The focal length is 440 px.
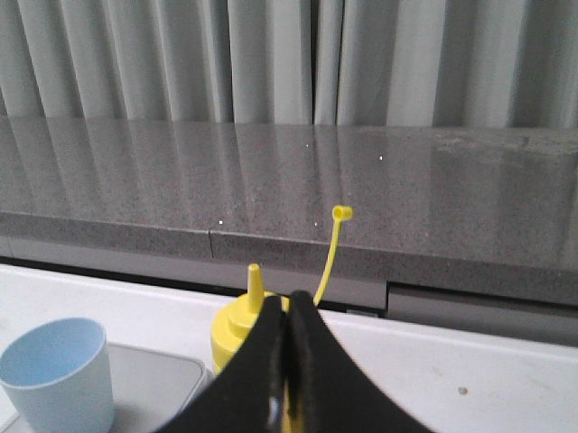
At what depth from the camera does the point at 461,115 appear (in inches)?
42.33

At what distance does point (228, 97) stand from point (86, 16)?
18.50 inches

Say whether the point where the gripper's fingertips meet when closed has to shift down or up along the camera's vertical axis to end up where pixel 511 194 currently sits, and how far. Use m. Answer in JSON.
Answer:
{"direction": "up", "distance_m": 0.049}

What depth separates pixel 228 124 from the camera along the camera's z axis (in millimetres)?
1168

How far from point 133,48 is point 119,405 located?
3.524ft

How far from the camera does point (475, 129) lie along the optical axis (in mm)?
985

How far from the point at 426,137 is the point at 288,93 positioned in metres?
0.37

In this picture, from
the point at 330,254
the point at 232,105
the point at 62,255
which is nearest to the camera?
the point at 330,254

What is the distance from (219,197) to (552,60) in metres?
0.79

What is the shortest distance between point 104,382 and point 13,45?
140.3 cm

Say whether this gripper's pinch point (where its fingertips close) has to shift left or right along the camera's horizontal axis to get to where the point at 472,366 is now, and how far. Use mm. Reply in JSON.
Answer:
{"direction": "right", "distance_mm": 188}

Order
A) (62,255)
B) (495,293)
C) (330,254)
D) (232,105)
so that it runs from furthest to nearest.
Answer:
(232,105), (62,255), (495,293), (330,254)

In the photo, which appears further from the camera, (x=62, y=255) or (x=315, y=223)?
(x=62, y=255)

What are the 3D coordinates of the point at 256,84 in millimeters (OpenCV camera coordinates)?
(-79, -319, 1166)

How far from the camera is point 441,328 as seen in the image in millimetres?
518

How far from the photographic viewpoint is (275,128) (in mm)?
1096

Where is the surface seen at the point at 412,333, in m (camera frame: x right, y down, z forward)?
(0.145, 0.146, 0.514)

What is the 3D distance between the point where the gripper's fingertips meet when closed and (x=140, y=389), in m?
0.35

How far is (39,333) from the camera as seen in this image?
357mm

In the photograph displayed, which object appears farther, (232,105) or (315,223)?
(232,105)

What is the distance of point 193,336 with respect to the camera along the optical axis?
1.734 feet

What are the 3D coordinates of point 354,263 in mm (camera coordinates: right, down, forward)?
(79, 67, 518)

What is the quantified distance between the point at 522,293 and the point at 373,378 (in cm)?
18.0

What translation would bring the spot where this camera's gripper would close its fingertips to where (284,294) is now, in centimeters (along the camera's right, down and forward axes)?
(-0.5, 8.5, 47.1)

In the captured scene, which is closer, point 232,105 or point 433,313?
point 433,313

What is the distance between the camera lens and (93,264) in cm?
66.8

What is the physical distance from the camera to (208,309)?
1.889 feet
